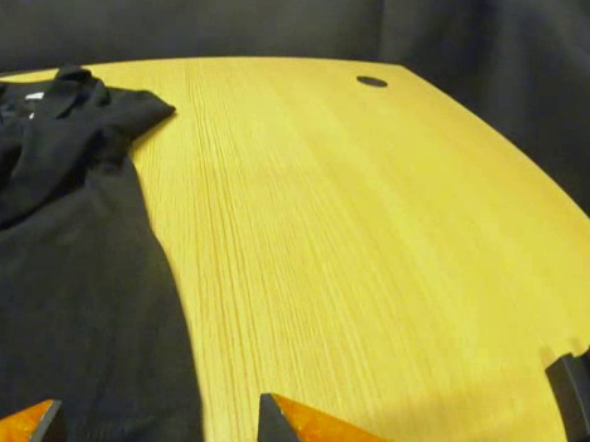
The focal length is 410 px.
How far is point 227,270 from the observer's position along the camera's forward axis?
25.8 cm

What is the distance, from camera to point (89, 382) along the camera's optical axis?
0.169 meters

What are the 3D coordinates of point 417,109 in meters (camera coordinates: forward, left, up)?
(0.588, -0.193, 0.186)

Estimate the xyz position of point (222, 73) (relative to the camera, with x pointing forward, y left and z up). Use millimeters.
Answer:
(622, 98, 269)

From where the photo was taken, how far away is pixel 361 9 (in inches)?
30.58

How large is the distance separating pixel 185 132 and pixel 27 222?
216 millimetres

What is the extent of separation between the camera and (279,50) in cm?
82.0

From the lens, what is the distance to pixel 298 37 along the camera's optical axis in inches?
31.68

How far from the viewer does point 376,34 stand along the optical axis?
32.02 inches

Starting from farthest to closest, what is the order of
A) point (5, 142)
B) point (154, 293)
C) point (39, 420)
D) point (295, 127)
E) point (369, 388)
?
point (295, 127)
point (5, 142)
point (154, 293)
point (369, 388)
point (39, 420)

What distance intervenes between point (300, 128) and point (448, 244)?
231mm

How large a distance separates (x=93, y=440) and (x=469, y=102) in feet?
3.443

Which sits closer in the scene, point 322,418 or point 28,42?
point 322,418

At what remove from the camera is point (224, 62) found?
2.234 feet

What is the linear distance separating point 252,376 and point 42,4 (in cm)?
92.9

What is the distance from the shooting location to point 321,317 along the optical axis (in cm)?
23.5

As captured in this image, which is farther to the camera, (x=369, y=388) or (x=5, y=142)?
(x=5, y=142)

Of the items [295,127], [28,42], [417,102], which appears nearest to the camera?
[295,127]

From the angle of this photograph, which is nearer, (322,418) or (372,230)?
(322,418)

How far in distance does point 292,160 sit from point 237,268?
0.173 metres

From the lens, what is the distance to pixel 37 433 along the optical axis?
92mm

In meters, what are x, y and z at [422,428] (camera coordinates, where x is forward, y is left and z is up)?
(0.182, -0.075, -0.112)

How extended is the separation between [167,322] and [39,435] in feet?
0.391
